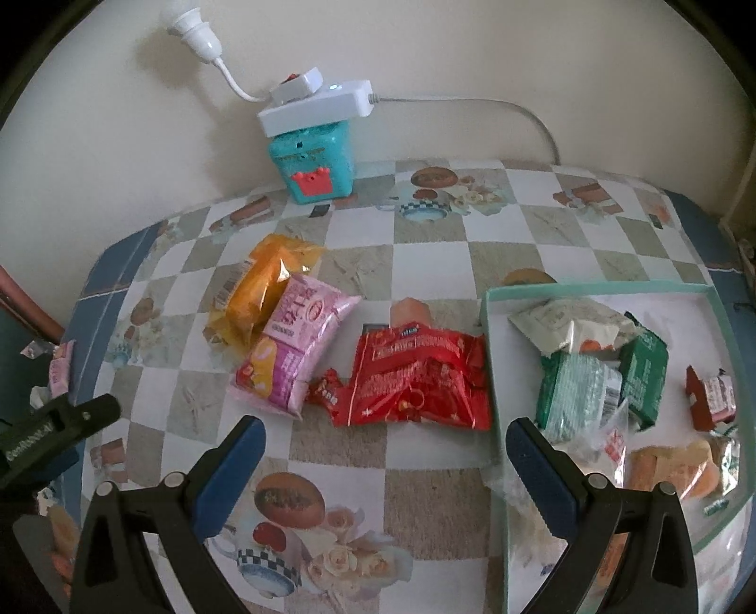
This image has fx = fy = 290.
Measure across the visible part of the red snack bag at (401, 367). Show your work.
Actual size: about 6.1 cm
Endpoints: (400, 422), (402, 323)
Apparent size = sqrt((402 - 400)^2 + (422 - 323)^2) = 99 px
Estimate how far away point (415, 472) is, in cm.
16.5
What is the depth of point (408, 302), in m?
0.22
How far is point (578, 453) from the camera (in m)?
0.10
